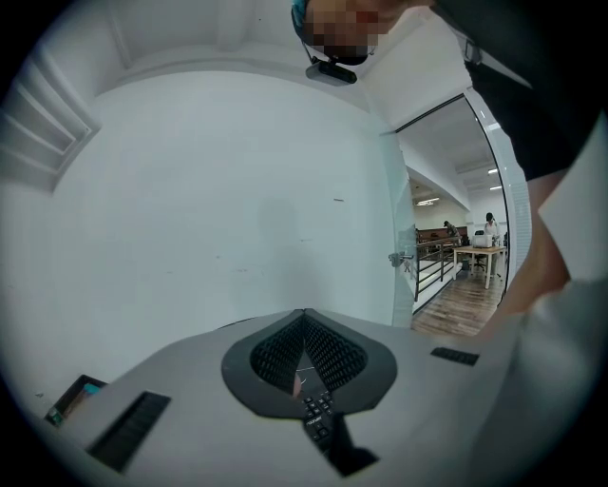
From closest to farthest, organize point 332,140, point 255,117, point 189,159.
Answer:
point 189,159
point 255,117
point 332,140

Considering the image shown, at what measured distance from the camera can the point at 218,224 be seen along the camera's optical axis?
68.5cm

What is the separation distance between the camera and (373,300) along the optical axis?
1146 millimetres

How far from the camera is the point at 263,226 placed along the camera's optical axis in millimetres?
779

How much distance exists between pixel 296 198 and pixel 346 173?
1.532ft

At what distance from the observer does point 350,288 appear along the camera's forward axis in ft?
3.369

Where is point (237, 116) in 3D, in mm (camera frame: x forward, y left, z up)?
(683, 416, 788)

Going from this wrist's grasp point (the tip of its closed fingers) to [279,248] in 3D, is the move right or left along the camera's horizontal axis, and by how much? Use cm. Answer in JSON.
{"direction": "left", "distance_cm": 14.9}

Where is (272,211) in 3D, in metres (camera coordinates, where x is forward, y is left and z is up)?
(0.797, 0.183, 0.172)

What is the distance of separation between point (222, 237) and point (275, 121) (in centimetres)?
82.1

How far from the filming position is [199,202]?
25.12 inches

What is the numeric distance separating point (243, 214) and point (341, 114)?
3.954ft

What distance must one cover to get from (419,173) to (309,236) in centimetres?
233.1

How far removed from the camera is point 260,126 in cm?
74.6

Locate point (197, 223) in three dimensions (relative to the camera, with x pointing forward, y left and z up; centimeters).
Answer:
(63.8, 55.3, 9.7)

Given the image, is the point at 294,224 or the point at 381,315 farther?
the point at 381,315

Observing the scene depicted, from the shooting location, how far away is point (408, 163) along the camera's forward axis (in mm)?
1676

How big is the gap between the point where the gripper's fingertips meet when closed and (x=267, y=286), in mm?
740

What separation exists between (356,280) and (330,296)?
26.0 cm

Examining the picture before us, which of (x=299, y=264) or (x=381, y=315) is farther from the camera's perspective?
(x=381, y=315)

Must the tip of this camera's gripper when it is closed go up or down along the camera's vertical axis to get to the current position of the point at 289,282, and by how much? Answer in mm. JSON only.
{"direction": "down", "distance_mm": 194}

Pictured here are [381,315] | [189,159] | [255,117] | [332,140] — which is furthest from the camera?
[381,315]

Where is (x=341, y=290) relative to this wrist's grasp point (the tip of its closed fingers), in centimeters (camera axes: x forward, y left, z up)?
(88.2, -26.2, -30.1)

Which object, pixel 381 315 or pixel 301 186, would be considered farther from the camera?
pixel 381 315

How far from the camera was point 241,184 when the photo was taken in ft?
2.379

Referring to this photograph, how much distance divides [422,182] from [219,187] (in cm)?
312.4

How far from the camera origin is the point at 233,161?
69.8cm
